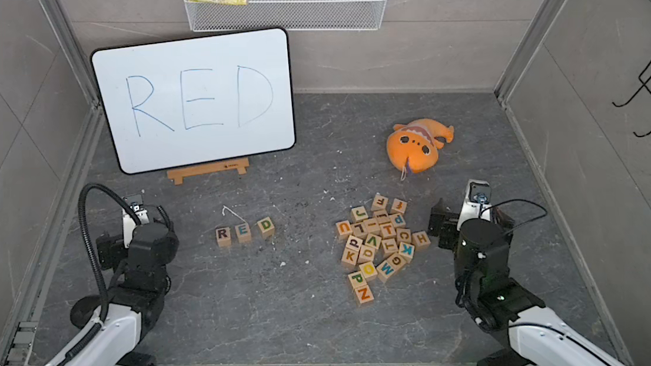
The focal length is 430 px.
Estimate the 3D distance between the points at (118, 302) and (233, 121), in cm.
47.5
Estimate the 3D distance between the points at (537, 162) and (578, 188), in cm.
16.5
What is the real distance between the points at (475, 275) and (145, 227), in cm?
52.4
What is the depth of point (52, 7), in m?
1.022
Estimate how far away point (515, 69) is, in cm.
119.2
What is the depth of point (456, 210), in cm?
99.6
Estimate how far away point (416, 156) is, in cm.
100.1
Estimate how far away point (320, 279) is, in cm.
89.2
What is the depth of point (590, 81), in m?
0.938
